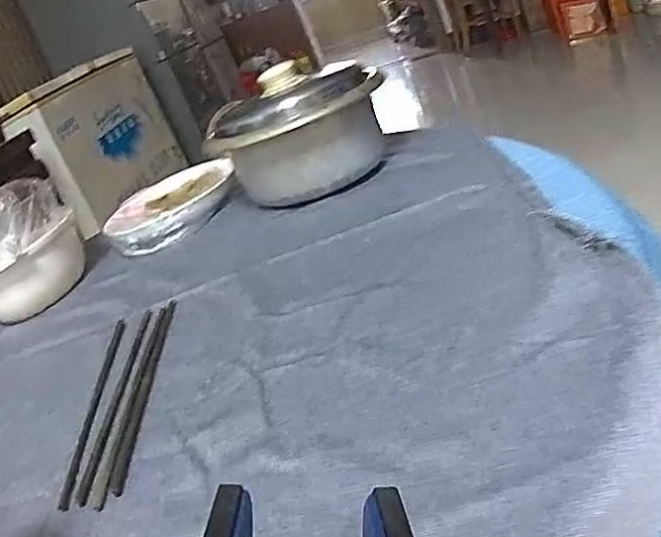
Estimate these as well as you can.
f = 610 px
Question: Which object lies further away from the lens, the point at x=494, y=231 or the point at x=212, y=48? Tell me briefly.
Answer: The point at x=212, y=48.

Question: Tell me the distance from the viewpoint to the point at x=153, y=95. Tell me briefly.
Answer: The point at x=153, y=95 sits about 2.81 meters away.

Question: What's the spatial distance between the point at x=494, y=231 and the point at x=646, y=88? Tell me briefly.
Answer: Around 2.50 meters.

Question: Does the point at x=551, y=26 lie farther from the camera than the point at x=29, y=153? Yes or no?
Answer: yes

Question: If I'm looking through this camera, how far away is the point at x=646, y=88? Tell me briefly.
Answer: Estimated at 2.43 meters.

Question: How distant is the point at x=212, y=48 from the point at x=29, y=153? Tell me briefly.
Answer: About 3.02 meters, straight-line.

